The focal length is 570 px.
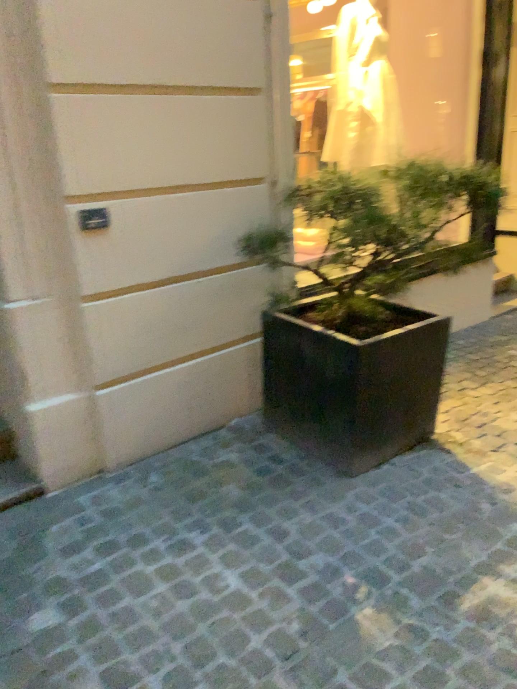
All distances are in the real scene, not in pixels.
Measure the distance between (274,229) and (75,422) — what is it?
1.30m

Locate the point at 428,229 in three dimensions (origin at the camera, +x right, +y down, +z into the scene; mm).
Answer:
(657, -416, 2207)

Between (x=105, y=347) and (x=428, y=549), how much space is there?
1.44 metres

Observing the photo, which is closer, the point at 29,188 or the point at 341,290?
the point at 29,188

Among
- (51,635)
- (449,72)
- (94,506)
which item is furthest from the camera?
(449,72)

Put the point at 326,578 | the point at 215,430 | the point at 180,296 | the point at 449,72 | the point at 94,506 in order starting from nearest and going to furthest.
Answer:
the point at 326,578, the point at 94,506, the point at 180,296, the point at 215,430, the point at 449,72

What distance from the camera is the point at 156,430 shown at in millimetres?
2584

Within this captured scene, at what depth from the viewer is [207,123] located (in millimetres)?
2439

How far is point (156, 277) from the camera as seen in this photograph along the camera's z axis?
95.9 inches

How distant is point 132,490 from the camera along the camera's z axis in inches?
92.0

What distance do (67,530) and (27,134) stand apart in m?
1.42

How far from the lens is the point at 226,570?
189cm

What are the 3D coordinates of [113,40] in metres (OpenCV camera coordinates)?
(-0.52, -1.07, 2.08)

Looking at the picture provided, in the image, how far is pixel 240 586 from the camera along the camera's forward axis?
5.96 ft

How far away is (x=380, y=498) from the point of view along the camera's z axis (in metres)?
2.27

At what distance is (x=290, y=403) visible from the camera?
8.52ft

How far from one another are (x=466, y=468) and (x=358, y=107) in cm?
245

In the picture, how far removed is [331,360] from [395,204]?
2.44 feet

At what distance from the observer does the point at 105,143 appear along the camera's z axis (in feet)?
7.07

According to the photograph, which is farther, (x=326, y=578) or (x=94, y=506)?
(x=94, y=506)

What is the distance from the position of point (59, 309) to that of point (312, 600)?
4.56 feet

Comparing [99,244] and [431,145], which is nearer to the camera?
[99,244]

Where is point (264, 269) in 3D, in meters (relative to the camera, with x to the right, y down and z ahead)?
(0.03, -0.33, 2.81)
